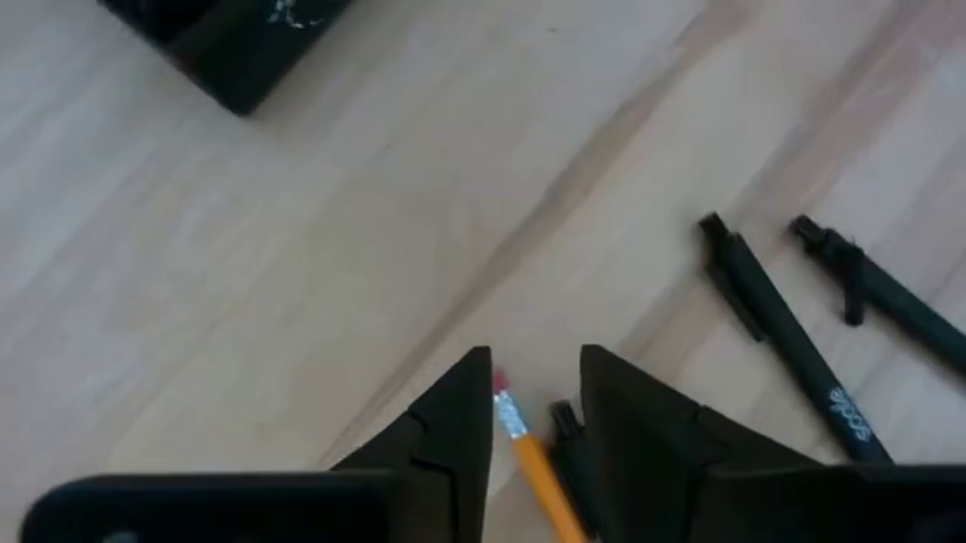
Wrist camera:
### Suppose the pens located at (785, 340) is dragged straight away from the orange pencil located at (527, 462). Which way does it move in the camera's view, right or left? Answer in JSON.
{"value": "right"}

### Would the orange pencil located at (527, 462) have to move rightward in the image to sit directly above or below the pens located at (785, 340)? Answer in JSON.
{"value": "yes"}

